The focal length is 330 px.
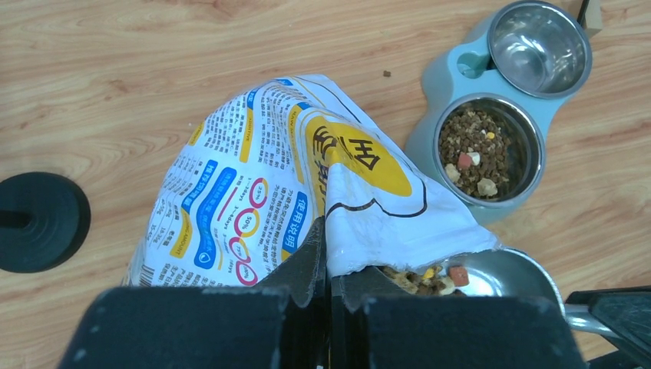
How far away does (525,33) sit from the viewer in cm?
43.2

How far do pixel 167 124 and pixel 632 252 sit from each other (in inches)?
23.85

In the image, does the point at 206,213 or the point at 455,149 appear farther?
the point at 455,149

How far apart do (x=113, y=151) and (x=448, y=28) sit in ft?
1.503

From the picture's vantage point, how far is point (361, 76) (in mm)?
429

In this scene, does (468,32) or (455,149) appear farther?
(468,32)

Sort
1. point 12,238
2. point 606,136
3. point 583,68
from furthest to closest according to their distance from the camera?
1. point 606,136
2. point 583,68
3. point 12,238

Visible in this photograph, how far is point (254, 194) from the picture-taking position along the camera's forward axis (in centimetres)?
18.3

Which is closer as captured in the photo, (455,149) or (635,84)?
(455,149)

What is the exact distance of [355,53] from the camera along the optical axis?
433 mm

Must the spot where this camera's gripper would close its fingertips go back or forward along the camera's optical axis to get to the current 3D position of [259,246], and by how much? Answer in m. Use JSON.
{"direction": "forward", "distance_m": 0.024}

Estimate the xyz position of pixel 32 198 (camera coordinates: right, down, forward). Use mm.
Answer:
(-320, 12, 350)

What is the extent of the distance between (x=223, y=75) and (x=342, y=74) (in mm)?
149

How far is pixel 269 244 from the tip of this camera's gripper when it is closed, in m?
0.039

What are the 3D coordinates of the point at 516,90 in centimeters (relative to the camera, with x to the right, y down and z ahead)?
(21.6, -11.4, 38.5)

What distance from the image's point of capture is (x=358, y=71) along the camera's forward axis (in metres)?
0.430

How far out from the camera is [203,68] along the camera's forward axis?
1.350 ft

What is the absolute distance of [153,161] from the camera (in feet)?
1.269

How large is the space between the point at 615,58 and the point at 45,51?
0.756 m

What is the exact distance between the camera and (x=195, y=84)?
1.335 feet

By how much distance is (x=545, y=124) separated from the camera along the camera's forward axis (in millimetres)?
382

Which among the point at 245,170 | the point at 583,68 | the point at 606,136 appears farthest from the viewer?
the point at 606,136

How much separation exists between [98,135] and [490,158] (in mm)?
457

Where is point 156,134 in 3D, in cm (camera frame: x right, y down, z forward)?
(-20.8, -6.3, 39.3)

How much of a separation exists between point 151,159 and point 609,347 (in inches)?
23.40

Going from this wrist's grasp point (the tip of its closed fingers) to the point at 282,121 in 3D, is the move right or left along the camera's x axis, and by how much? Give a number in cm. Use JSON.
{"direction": "left", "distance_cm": 2.6}

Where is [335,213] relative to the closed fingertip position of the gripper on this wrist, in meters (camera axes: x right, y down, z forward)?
(0.003, -0.008, -0.031)
